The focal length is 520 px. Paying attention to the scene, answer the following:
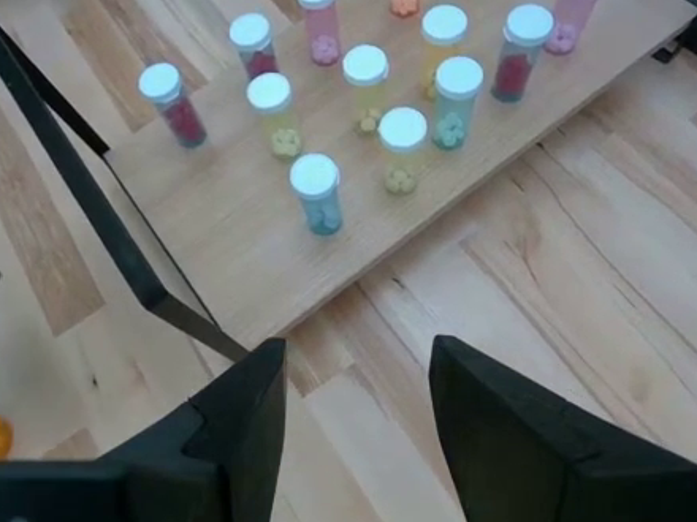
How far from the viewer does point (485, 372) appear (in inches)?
3.42

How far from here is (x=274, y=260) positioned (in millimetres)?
339

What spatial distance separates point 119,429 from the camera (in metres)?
0.349

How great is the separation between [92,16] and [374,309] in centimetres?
40.8

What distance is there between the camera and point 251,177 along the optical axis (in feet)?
1.189

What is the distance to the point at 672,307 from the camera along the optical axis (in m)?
0.357

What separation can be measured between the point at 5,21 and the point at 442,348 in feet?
1.983

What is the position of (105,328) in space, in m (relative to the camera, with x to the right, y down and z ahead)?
(-0.185, 0.051, 0.376)

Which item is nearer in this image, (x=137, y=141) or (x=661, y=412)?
(x=661, y=412)

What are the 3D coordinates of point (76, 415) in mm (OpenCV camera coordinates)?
(-196, 111, 354)

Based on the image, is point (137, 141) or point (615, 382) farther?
point (137, 141)

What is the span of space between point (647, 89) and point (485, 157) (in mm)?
168

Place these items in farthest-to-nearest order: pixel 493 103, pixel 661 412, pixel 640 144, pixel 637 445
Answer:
1. pixel 640 144
2. pixel 493 103
3. pixel 661 412
4. pixel 637 445

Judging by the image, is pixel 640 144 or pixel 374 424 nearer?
pixel 374 424

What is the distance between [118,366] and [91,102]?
0.250 meters

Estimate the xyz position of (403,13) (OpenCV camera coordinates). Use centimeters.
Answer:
(4.2, -19.3, 40.6)

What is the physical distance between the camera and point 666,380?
340mm

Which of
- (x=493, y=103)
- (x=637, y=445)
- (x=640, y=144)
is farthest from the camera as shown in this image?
(x=640, y=144)

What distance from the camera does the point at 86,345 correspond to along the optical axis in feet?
1.221

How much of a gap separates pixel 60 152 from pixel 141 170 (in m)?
0.159

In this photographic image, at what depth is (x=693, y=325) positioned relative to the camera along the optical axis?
0.352 m

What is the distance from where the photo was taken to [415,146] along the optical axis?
0.296 m

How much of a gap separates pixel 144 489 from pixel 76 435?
0.373 meters
